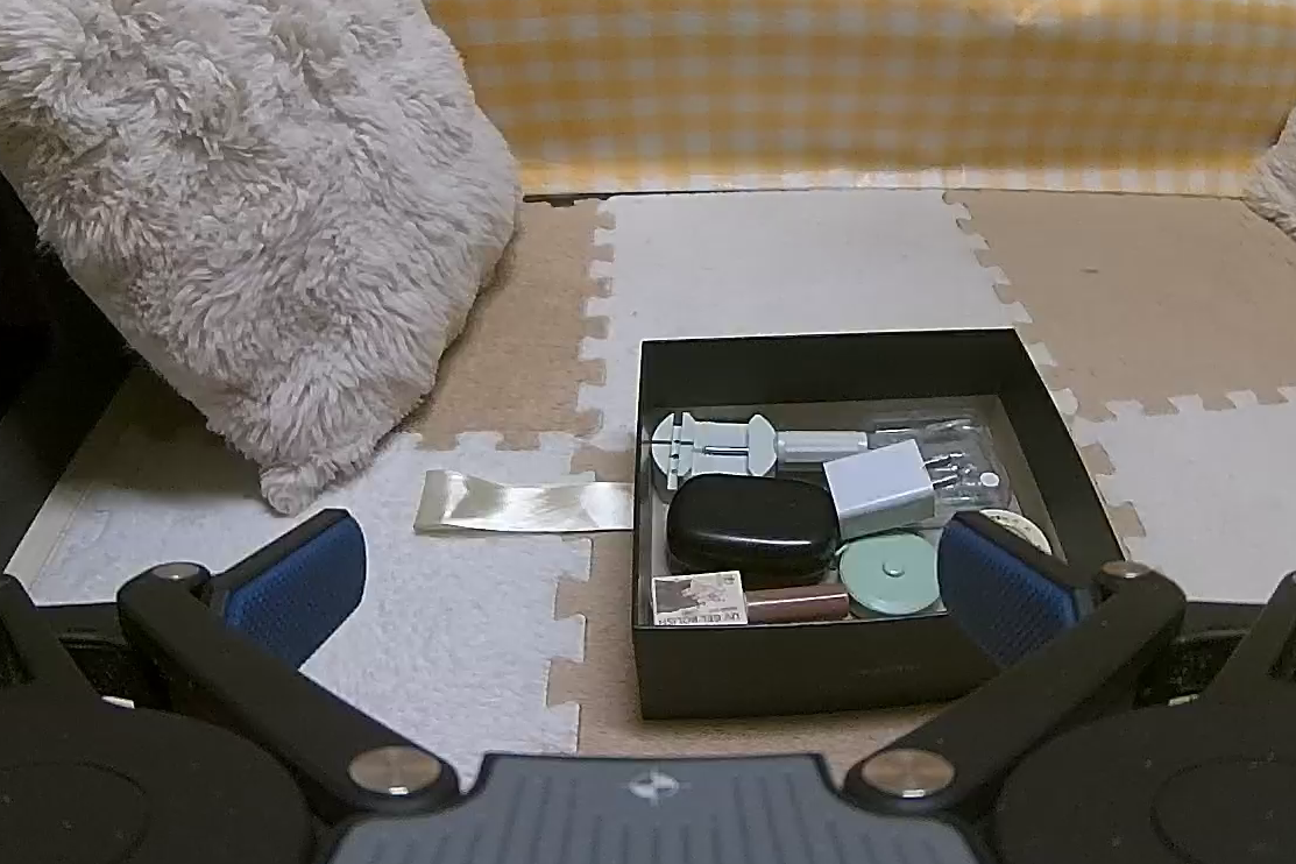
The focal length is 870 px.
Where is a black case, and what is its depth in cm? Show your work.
Location: (748, 519)
Edges: (666, 528), (840, 535)
Size in the image = √((840 − 666)² + (535 − 528)²) = 174 px
Actual size ≈ 7.8 cm
Depth = focal length × actual size ÷ size in the image = 870 × 7.8 ÷ 174 = 39.0 cm
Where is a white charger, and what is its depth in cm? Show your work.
Location: (880, 481)
Edges: (870, 450), (891, 528)
Size in the image = √((891 − 870)² + (528 − 450)²) = 81 px
Actual size ≈ 3.8 cm
Depth = focal length × actual size ÷ size in the image = 870 × 3.8 ÷ 81 = 40.8 cm
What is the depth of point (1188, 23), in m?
0.583
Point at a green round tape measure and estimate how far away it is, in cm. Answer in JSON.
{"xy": [886, 575], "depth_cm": 36.7}
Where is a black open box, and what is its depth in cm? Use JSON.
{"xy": [842, 664], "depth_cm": 30.5}
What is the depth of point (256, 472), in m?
0.453
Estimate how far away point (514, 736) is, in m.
0.324
